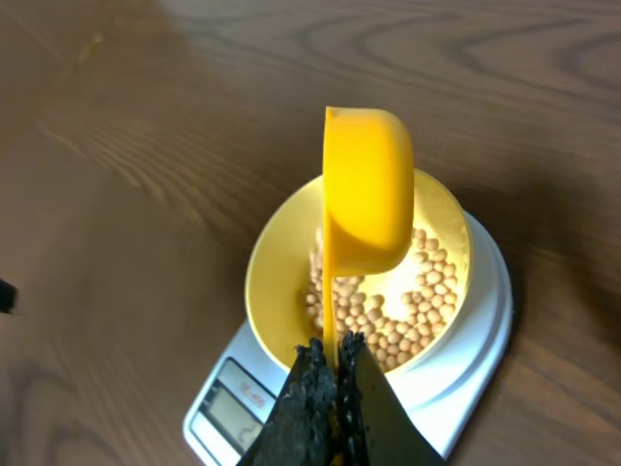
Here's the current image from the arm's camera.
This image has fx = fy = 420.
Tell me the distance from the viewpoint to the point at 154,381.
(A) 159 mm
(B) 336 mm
(B)
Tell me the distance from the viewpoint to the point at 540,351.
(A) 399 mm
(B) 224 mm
(B)
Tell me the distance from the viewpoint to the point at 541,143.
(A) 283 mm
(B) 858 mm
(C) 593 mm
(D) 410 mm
(A)
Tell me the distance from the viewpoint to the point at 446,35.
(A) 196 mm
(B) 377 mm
(B)
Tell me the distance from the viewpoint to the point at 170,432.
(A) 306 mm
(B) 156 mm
(A)
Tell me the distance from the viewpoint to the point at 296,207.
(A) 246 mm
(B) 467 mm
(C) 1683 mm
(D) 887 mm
(A)
